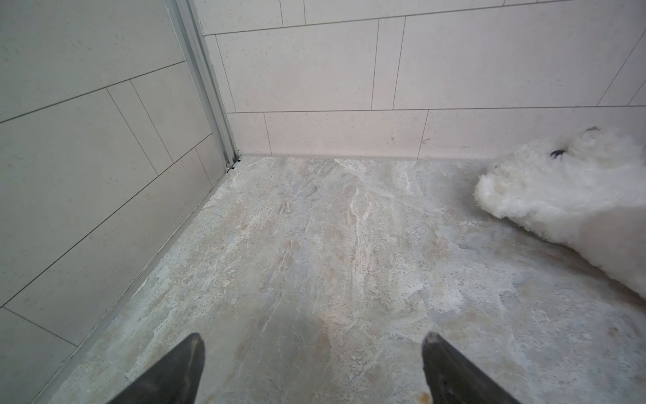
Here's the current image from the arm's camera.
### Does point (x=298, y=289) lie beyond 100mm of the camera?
Yes

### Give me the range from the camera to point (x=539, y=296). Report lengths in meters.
Approx. 0.218m

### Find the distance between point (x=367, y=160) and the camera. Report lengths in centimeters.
Approx. 42.1cm

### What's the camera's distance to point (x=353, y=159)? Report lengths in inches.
Approx. 18.3in

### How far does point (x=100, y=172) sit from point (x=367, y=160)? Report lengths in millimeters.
Approx. 397mm

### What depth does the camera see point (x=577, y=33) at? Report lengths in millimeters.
Approx. 302mm

